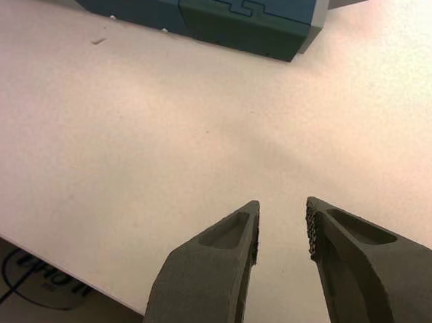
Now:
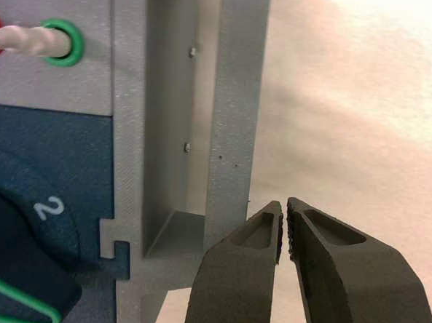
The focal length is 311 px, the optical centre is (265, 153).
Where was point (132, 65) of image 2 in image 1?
out of view
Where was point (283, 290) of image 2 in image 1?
[294, 86]
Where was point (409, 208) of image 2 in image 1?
[382, 40]
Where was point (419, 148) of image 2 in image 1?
[390, 0]
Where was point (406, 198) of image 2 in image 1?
[381, 32]
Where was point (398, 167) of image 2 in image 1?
[377, 10]
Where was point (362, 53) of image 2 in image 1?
out of view
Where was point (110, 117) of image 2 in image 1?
out of view
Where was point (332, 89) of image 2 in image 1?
out of view
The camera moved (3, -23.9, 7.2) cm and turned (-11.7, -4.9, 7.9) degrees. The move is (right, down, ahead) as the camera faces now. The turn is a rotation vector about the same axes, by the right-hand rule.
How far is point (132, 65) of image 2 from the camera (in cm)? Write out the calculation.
Same point in image 1: out of view, so can't triangulate
Depth ≈ 11.5 cm
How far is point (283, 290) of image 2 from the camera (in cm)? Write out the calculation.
Same point in image 1: (294, 86)
Lens distortion: small
Corrected for the turn = (294, 86) rotated by (11.7, 4.9, -7.9) degrees = (309, 9)
Disparity in y = 9 - 290 = -281 px
Pixels from centre = 9 - 153 = -144 px
Depth = (focal length · move down - pixels from centre · move ahead) / disparity = (311 · (-23.9) - (-144) · 7.2) / (-281) = (-7432.9 - (-1036.8)) / (-281) = -6396.1 / (-281) = 22.8 cm
